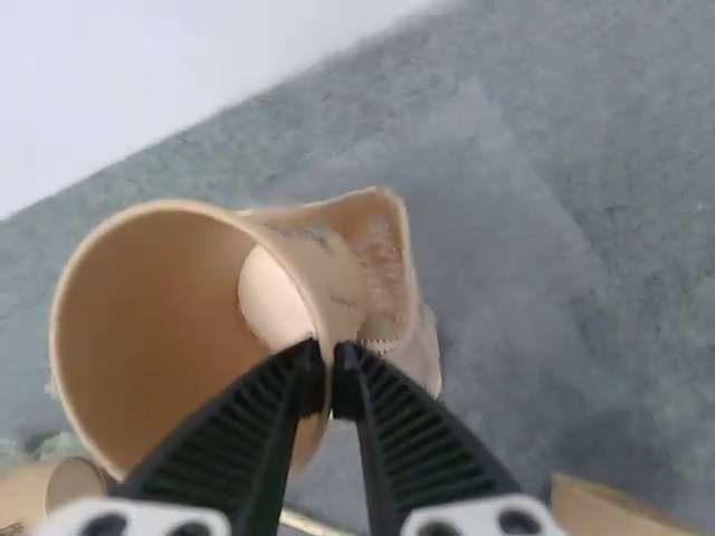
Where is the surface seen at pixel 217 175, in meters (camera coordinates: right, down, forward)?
(-0.135, -0.083, 0.452)

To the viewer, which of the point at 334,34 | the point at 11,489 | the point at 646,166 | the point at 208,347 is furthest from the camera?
the point at 334,34

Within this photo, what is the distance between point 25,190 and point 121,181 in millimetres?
86

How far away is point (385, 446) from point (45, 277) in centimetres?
45.8

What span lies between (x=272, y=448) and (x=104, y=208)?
1.458 ft

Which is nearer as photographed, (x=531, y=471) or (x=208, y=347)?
(x=208, y=347)

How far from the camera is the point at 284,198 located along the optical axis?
0.426 m

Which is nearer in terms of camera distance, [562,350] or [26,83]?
[562,350]

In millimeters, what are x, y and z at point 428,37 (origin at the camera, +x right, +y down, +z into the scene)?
(55, -212, 463)

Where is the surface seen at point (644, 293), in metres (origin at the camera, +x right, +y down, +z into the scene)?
(0.180, 0.016, 0.330)

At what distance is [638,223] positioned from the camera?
0.349 m

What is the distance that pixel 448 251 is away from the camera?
37.2cm

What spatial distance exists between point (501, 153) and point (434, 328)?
0.502 feet

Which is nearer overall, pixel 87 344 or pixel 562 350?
pixel 87 344

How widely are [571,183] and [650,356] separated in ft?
0.438

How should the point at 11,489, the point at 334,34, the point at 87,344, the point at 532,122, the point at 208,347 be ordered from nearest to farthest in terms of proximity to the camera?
the point at 87,344, the point at 208,347, the point at 11,489, the point at 532,122, the point at 334,34

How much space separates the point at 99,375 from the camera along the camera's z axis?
154mm

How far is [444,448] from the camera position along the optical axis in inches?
3.61

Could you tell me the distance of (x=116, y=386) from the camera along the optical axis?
158 millimetres

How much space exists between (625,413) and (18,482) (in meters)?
0.368

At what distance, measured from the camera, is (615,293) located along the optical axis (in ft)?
1.096

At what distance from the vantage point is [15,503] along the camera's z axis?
0.964ft

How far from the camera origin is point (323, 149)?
1.436 feet
